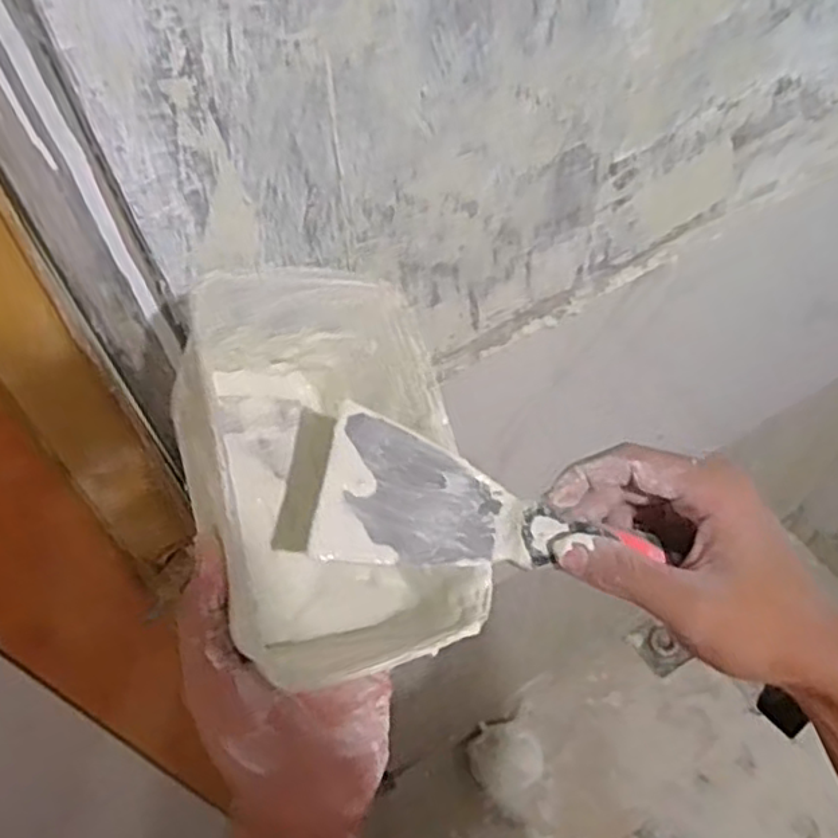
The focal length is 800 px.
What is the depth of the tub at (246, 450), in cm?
36.7
